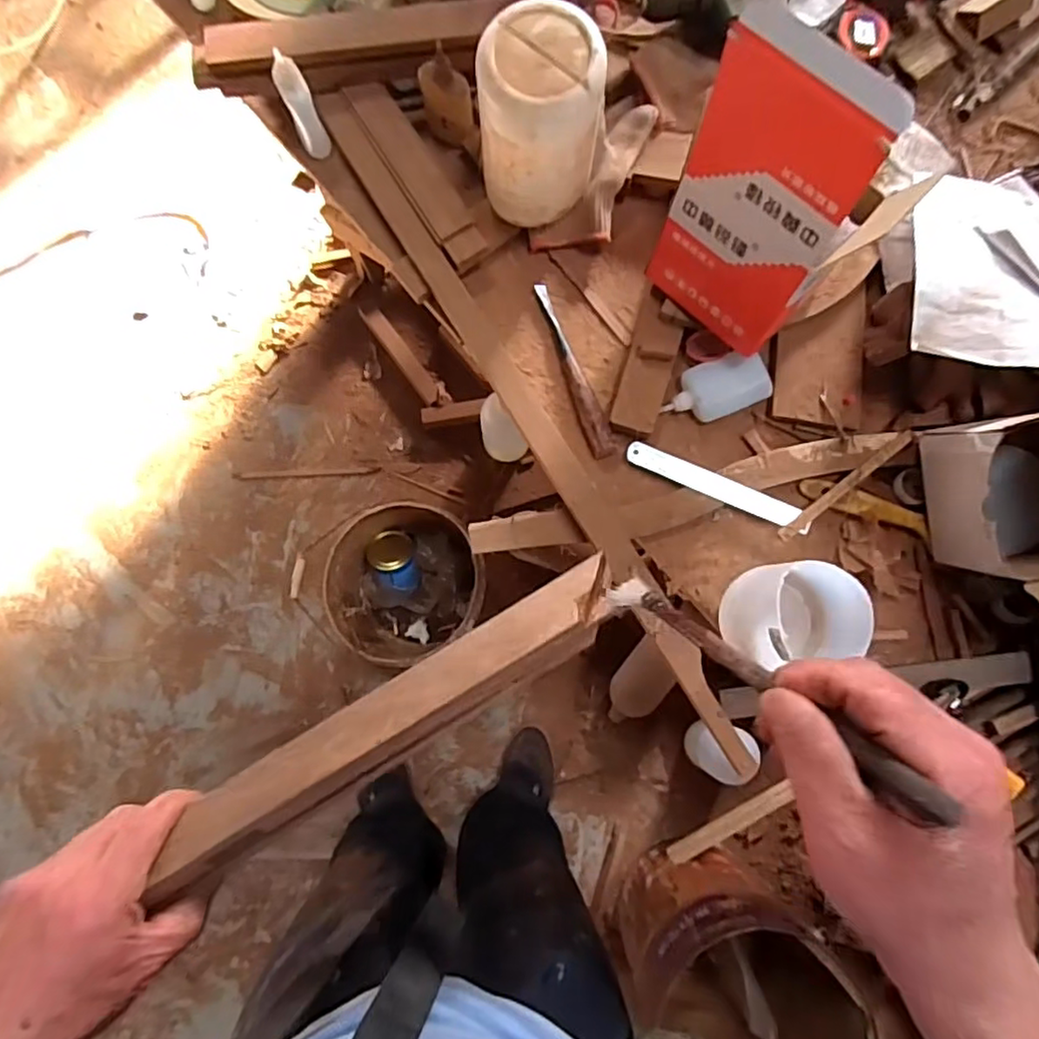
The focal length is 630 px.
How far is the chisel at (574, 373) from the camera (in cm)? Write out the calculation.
Opposite edges: (533, 285), (609, 456)
True size ≈ 17.2 cm
Size in the image = √((609 - 533)² + (456 - 285)²) = 187 px
Depth = focal length · true size / size in the image = 630 · 17.2 / 187 = 57.9 cm
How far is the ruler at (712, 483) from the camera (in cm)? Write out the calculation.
Opposite edges: (627, 448), (794, 521)
True size ≈ 16.3 cm
Size in the image = √((794 - 627)² + (521 - 448)²) = 182 px
Depth = focal length · true size / size in the image = 630 · 16.3 / 182 = 56.4 cm
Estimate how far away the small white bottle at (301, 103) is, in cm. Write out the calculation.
Opposite edges: (273, 47), (326, 158)
True size ≈ 11.3 cm
Size in the image = √((326 - 273)² + (158 - 47)²) = 123 px
Depth = focal length · true size / size in the image = 630 · 11.3 / 123 = 57.9 cm
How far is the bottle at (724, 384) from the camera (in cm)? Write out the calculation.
Opposite edges: (662, 410), (767, 370)
True size ≈ 10.2 cm
Size in the image = √((767 - 662)² + (410 - 370)²) = 112 px
Depth = focal length · true size / size in the image = 630 · 10.2 / 112 = 57.4 cm
